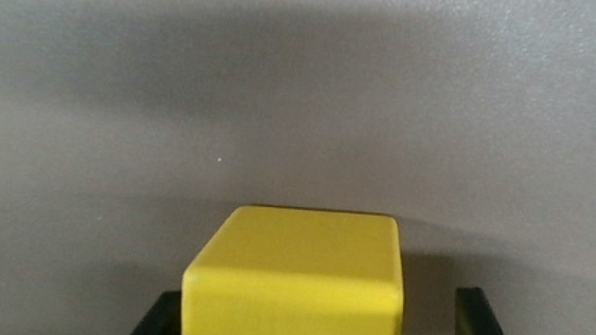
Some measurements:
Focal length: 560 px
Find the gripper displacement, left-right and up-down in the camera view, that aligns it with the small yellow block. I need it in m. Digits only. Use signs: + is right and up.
-0.005, 0.022
